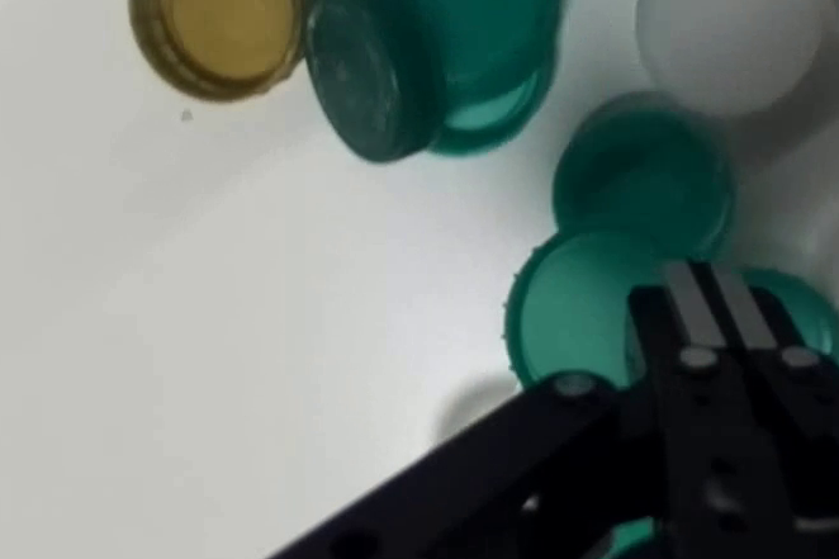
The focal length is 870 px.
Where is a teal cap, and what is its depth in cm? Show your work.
Location: (641, 174)
Edges: (565, 151), (735, 196)
Apparent size = sqrt((735 - 565)^2 + (196 - 151)^2) = 176 px
True size: about 3.9 cm
Distance = focal length * true size / apparent size = 870 * 3.9 / 176 = 19.3 cm
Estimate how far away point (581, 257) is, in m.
0.184
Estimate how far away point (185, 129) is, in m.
0.212
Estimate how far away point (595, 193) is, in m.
0.200
